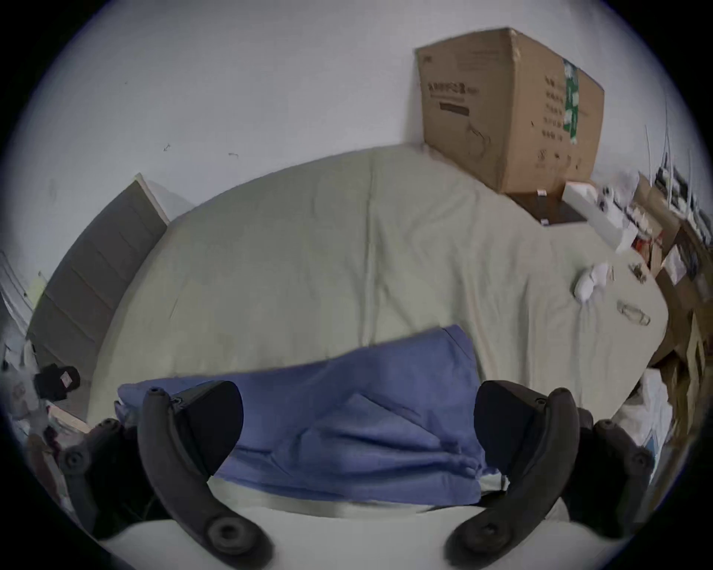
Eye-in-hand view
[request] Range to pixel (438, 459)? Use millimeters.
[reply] I'd estimate 160 mm.
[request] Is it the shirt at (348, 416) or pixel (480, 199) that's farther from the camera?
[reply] Probably pixel (480, 199).
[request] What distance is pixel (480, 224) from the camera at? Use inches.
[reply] Close to 15.8 in.
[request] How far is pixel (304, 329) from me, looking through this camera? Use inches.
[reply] 12.2 in or so.
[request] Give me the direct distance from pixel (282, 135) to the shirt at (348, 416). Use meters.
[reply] Roughly 1.048 m in a straight line.
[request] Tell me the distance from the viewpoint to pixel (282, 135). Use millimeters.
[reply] It's about 759 mm away.
